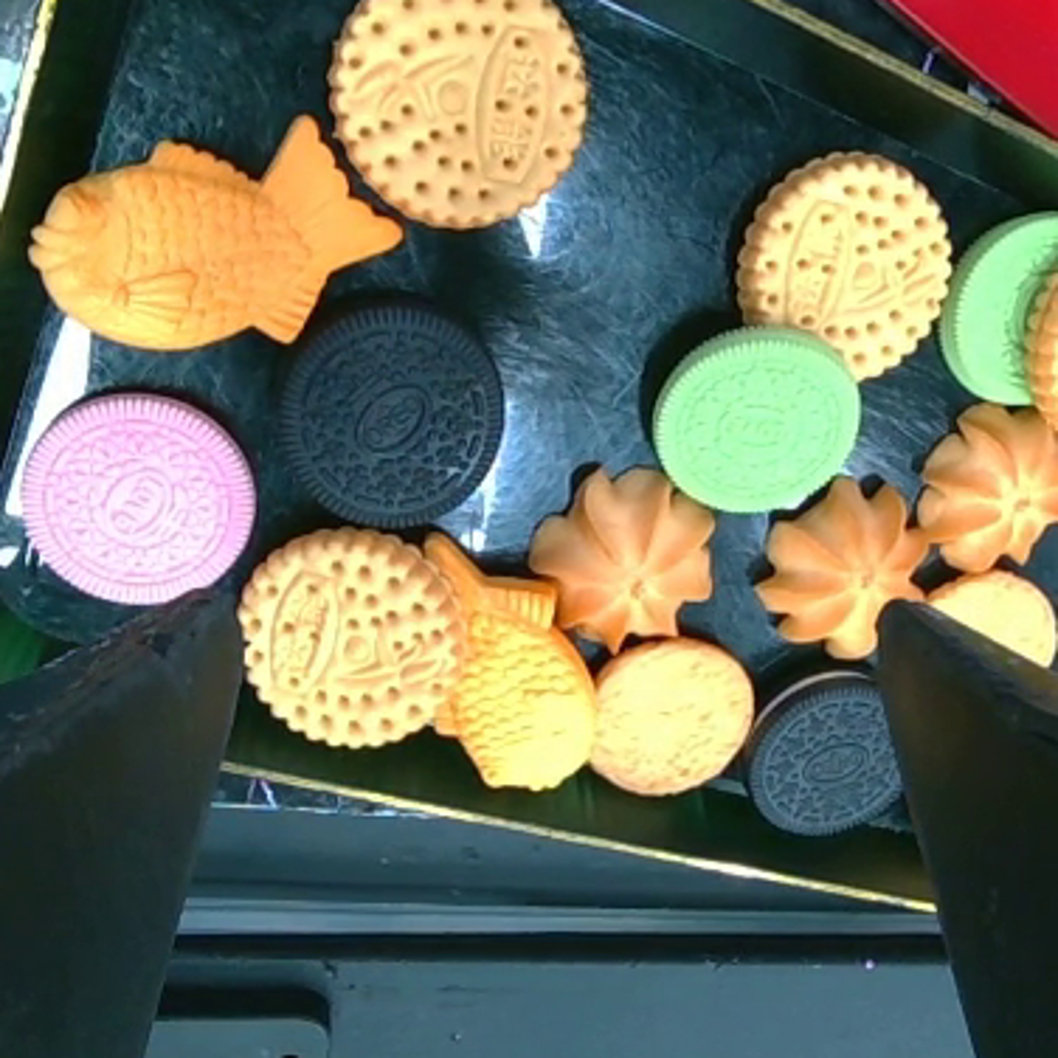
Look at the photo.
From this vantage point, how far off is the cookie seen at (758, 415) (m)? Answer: Maybe 0.230 m.
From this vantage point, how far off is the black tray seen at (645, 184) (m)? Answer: Maybe 0.225 m.
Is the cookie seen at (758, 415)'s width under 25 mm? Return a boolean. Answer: false
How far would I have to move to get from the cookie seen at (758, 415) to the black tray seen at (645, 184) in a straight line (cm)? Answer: Just about 5.3 cm.
